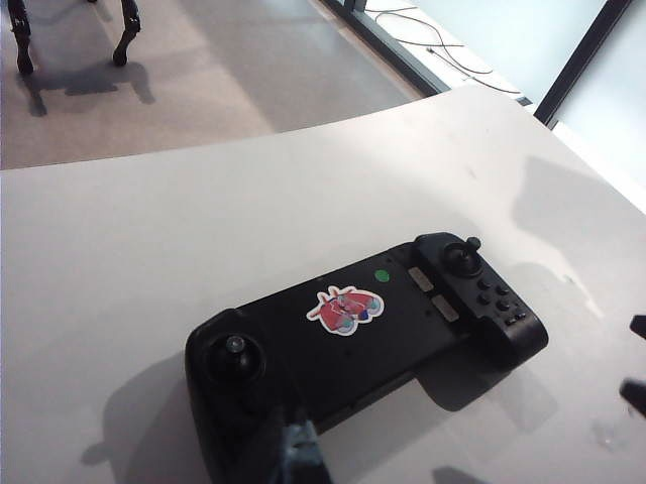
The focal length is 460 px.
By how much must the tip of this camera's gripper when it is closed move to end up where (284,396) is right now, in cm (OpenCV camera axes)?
(-1.5, 4.1, 14.1)

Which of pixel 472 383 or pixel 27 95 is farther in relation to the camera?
pixel 27 95

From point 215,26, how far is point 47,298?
1.95 metres

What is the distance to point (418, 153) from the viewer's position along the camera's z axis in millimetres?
469

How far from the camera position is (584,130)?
4.502 ft

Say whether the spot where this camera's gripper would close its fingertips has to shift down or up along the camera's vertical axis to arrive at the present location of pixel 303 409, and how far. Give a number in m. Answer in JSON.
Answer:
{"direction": "down", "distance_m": 0.048}

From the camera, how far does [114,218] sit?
32.9 cm

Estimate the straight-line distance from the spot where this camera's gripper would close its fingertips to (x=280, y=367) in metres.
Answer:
0.16

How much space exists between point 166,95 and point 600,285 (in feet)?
5.00

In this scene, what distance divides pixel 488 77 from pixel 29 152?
1.63 m

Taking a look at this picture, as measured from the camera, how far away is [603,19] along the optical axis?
123.0cm

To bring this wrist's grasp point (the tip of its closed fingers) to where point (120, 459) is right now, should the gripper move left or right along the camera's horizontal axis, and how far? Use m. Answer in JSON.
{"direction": "left", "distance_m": 0.099}

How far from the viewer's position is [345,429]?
27.4cm

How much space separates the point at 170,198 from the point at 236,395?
0.601ft

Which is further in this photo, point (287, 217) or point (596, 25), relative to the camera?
point (596, 25)

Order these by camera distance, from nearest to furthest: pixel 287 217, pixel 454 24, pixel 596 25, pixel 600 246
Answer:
pixel 287 217 < pixel 600 246 < pixel 596 25 < pixel 454 24

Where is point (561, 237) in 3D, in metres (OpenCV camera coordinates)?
(0.218, -0.006, 0.436)

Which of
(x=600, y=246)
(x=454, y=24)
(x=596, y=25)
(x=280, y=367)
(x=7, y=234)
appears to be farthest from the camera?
(x=454, y=24)

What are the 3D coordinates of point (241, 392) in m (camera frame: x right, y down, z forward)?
(-0.045, 0.076, 0.232)

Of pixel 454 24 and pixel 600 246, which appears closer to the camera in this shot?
pixel 600 246

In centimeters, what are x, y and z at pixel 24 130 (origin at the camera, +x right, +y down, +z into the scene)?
(-88.4, -32.6, 132.5)

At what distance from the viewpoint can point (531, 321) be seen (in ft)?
1.01

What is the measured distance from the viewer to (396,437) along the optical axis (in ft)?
0.92

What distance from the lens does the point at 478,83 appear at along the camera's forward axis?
1.93 m

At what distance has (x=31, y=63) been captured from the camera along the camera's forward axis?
1.48 metres

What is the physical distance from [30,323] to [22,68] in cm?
158.4

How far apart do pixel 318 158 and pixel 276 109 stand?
132.5 centimetres
